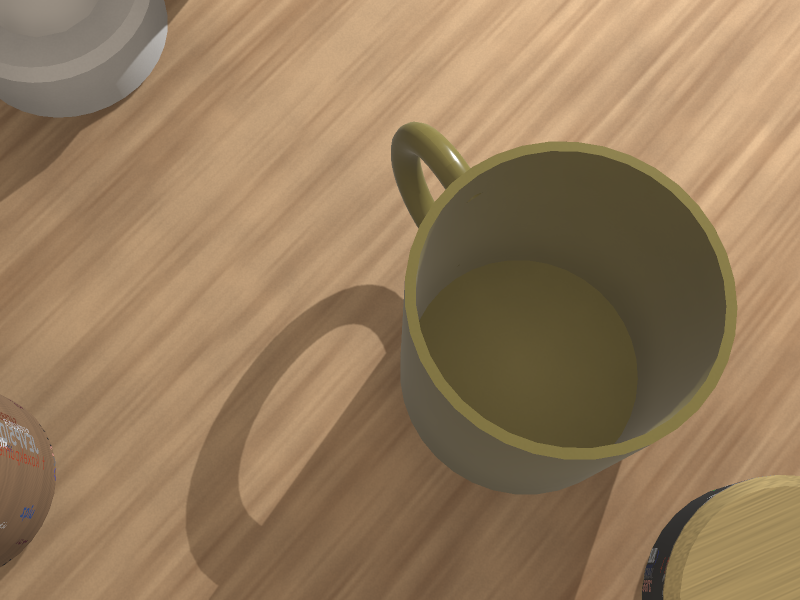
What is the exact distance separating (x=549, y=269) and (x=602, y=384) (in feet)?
0.16

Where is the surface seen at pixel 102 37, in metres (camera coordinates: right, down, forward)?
(-0.110, -0.097, 0.348)

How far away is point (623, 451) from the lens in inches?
9.57

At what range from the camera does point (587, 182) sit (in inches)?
11.22

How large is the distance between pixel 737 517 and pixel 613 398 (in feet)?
0.20

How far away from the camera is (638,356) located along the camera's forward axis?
34.4 cm

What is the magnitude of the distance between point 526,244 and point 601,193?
5.6cm

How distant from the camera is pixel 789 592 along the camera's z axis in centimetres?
29.4

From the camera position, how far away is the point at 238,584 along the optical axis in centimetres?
32.6

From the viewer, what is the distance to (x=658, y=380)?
12.37 inches

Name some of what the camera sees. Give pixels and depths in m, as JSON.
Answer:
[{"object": "mug", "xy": [554, 309], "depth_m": 0.352}]

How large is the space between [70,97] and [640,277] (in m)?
0.22

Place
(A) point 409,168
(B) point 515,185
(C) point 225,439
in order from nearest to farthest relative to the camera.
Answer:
(B) point 515,185
(A) point 409,168
(C) point 225,439

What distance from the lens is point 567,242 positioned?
332mm

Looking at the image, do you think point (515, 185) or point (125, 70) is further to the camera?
point (125, 70)

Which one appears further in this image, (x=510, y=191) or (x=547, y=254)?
(x=547, y=254)

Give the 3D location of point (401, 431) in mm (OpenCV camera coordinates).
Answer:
(1, 48, 342)

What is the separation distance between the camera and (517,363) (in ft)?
1.14
